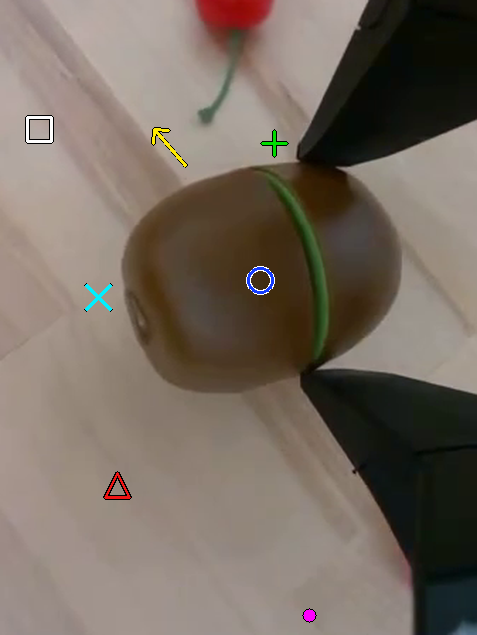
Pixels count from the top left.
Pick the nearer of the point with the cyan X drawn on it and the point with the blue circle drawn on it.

The point with the blue circle drawn on it.

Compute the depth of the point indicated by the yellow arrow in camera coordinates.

5.6 inches.

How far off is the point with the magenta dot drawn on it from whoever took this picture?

4.9 inches.

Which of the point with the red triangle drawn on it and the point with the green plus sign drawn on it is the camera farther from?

The point with the green plus sign drawn on it.

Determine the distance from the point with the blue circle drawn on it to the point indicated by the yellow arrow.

3.0 inches.

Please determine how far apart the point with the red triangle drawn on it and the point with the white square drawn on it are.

4.2 inches.

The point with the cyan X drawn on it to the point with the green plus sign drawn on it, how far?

2.9 inches.

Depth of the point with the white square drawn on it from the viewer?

5.4 inches.

